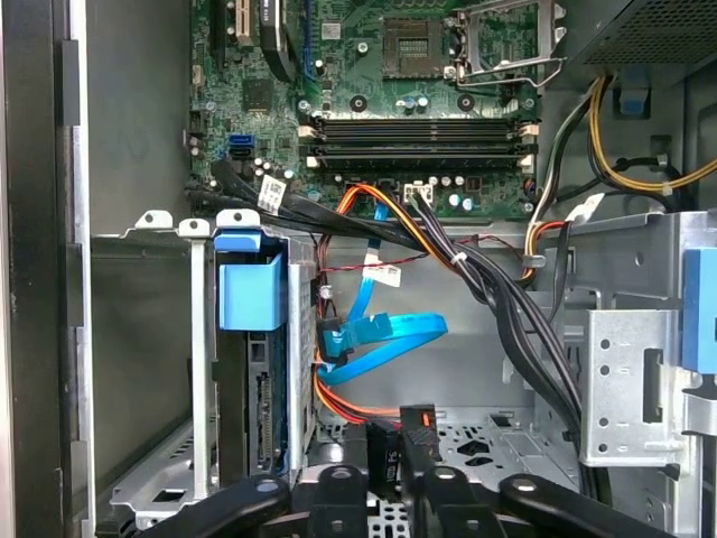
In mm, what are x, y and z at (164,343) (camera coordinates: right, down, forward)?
(-122, 44, 281)

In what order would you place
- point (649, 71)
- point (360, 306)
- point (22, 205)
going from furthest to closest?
point (649, 71) > point (360, 306) > point (22, 205)

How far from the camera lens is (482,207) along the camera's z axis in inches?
12.20

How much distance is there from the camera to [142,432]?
242 millimetres

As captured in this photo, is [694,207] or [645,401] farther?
[694,207]

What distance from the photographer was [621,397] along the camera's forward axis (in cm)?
16.8

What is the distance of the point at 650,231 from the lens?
183 millimetres

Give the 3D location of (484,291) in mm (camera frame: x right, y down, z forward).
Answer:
(73, 10, 251)

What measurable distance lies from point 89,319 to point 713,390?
9.37 inches

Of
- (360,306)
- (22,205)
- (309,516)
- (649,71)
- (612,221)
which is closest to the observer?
(309,516)

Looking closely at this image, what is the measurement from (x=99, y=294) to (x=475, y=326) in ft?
0.805

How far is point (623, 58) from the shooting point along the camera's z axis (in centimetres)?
26.9

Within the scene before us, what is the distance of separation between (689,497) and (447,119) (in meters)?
0.242

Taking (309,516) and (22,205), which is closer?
(309,516)

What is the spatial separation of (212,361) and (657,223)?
0.625ft

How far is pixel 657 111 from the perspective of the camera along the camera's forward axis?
0.314 metres

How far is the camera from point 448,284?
1.087 ft

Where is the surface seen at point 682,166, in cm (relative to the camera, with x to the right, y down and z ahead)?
(23.3, -7.7, 31.3)

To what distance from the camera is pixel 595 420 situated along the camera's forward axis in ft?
0.552

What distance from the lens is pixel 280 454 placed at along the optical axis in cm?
19.3

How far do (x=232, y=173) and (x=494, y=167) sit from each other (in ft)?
0.580

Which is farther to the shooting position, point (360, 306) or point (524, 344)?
point (360, 306)

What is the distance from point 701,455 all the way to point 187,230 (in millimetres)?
217
